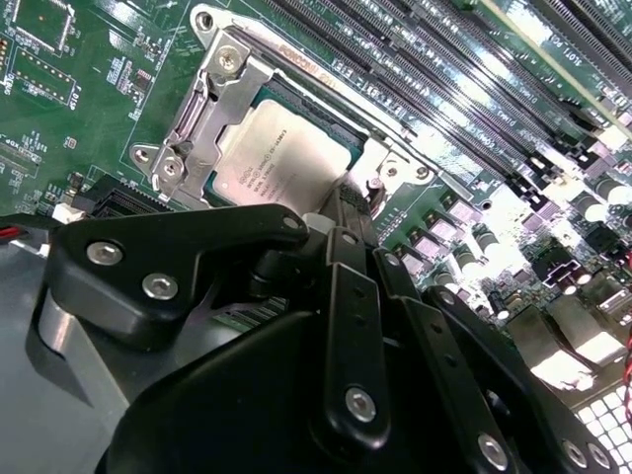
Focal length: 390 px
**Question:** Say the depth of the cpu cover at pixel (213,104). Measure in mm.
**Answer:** 134 mm

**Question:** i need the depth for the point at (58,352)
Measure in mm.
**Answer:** 76 mm

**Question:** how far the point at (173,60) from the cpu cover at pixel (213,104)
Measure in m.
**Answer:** 0.020 m

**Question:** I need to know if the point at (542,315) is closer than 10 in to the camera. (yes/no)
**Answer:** yes

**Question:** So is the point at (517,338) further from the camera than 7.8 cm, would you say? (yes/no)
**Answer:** yes

